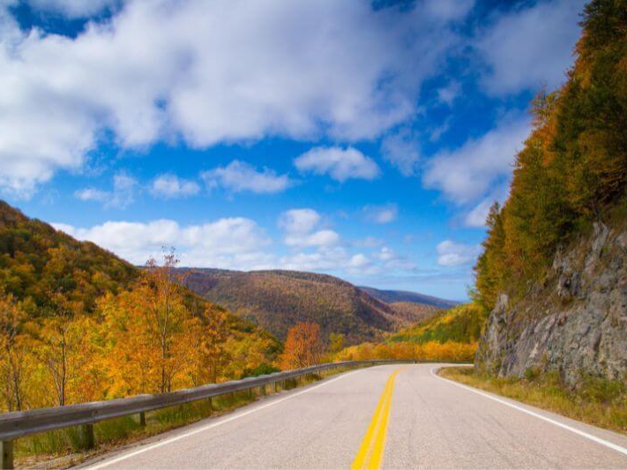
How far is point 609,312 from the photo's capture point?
12.0 metres

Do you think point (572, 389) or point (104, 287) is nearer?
point (572, 389)

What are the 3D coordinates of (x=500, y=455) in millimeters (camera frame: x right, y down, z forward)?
(2385, 2821, 5280)

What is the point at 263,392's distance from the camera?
49.9 ft

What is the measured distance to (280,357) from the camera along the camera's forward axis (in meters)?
72.3

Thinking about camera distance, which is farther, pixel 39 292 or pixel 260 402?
pixel 39 292

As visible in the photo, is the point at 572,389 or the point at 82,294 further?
the point at 82,294

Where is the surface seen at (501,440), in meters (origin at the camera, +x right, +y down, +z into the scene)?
(2.81, 3.08, 6.19)

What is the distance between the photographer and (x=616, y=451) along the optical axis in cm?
556

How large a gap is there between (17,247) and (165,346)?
49.4 metres

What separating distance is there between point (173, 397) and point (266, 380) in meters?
6.53

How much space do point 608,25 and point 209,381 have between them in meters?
27.8

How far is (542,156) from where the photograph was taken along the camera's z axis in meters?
21.0

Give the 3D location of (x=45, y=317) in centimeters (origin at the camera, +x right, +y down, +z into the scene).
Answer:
(-2409, 736, 3570)

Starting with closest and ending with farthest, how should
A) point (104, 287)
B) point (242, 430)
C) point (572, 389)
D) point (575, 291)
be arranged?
point (242, 430), point (572, 389), point (575, 291), point (104, 287)

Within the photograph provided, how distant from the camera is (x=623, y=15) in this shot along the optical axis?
16548mm

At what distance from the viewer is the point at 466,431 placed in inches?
272

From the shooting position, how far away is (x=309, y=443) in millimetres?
6064

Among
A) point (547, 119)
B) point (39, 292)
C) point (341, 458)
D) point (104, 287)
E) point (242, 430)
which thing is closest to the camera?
point (341, 458)

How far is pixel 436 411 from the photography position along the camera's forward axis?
31.0ft

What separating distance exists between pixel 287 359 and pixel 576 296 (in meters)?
54.5

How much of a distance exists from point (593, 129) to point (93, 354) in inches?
1037

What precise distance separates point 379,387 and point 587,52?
57.1 ft
